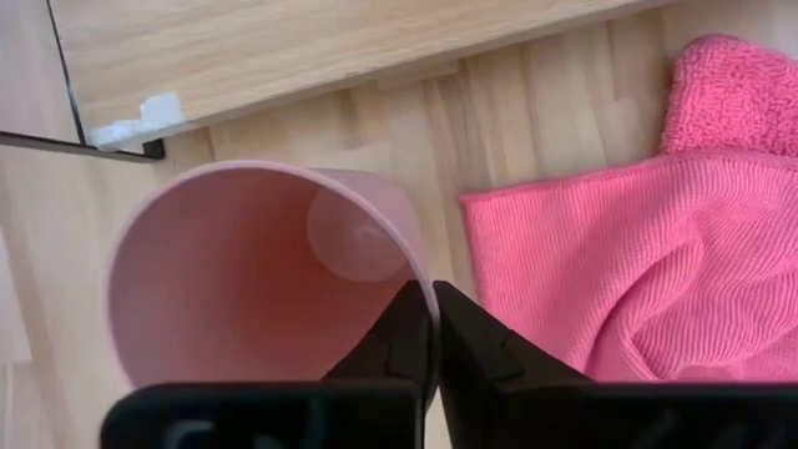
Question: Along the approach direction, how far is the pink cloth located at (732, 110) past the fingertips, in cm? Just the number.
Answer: 8.7

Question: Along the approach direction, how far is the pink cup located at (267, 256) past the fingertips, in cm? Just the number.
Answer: 4.1

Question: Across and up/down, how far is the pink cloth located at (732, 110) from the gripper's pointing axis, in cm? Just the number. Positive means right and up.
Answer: 13.7, 4.3

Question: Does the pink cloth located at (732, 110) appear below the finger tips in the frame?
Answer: no

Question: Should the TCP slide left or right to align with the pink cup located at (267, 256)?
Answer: left

